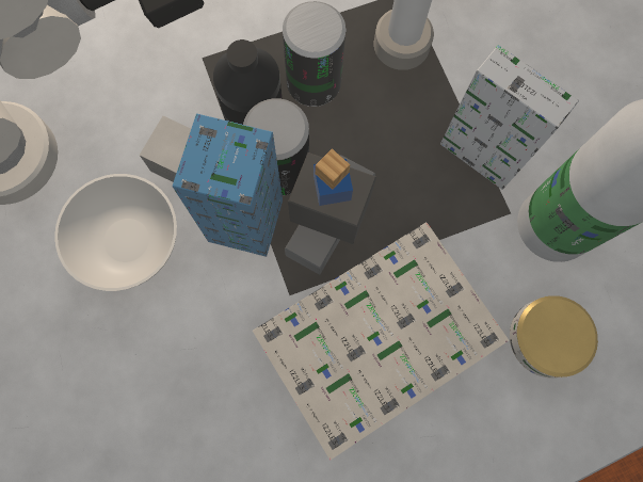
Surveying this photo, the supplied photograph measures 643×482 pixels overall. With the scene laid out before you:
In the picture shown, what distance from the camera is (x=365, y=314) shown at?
689 millimetres

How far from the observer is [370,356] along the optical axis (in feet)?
2.226

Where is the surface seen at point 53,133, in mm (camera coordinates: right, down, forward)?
(-318, -127, 763)

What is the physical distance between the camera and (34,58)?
26.55 inches

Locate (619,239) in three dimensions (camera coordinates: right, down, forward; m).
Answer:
(0.340, -0.002, 0.742)

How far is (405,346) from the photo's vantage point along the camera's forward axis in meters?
0.682

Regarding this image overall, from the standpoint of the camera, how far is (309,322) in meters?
0.686

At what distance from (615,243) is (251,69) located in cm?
45.3

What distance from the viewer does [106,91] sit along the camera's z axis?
77.7 cm

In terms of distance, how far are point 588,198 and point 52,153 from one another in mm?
571

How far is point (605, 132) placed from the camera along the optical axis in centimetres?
52.8

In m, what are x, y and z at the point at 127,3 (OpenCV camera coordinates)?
(-0.244, -0.298, 0.806)

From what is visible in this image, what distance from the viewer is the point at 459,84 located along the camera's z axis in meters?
0.786

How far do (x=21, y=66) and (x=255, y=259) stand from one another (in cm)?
32.0

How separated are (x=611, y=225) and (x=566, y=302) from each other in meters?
0.129

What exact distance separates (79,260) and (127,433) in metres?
0.192

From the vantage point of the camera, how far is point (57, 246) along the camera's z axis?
68.4cm
